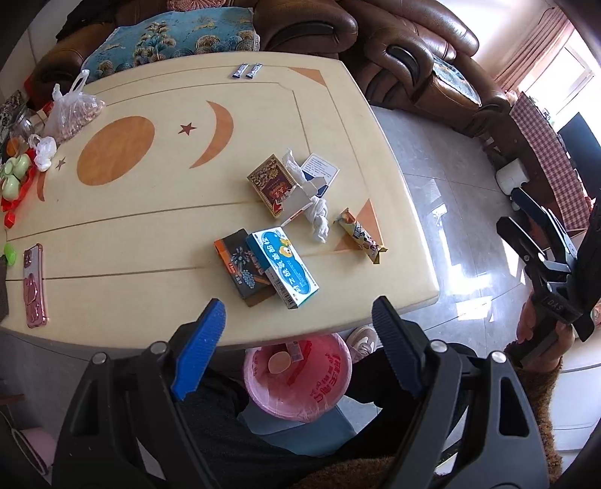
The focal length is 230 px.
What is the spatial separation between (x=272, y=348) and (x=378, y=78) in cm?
146.0

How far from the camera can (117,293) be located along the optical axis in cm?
27.1

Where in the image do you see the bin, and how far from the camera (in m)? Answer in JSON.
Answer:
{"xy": [301, 380], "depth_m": 0.639}

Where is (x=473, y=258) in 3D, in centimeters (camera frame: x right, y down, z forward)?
(101.1, 9.7, 108.0)

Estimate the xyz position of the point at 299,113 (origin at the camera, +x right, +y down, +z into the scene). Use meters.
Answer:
(-0.003, -0.293, 0.468)

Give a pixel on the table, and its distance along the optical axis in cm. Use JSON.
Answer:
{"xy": [113, 233], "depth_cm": 29.7}

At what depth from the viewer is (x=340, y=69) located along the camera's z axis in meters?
0.591

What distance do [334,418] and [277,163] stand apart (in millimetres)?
646

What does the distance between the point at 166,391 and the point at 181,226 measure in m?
0.322

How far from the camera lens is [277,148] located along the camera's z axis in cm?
42.0

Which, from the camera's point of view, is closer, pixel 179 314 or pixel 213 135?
pixel 179 314

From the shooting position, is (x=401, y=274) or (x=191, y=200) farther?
(x=401, y=274)

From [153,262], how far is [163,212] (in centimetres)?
8.4

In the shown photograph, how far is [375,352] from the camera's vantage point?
607mm

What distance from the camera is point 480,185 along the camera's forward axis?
135.8cm

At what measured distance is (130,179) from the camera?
332mm

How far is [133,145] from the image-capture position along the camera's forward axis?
1.163ft

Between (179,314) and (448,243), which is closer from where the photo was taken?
(179,314)

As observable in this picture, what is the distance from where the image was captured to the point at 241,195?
371mm
